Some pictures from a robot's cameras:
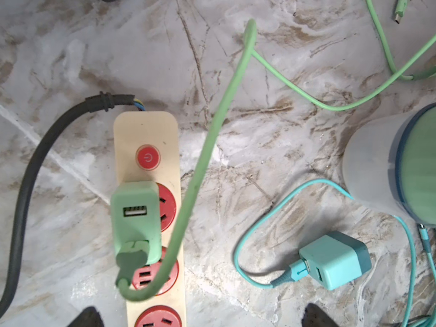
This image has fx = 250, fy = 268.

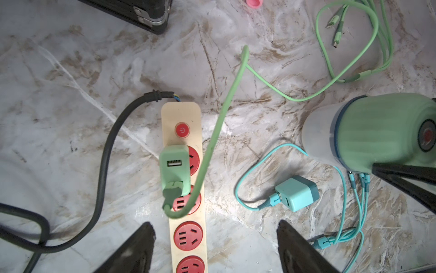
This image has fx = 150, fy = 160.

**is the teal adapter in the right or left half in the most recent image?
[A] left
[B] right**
B

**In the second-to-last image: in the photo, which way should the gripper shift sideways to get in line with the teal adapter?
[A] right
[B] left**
A

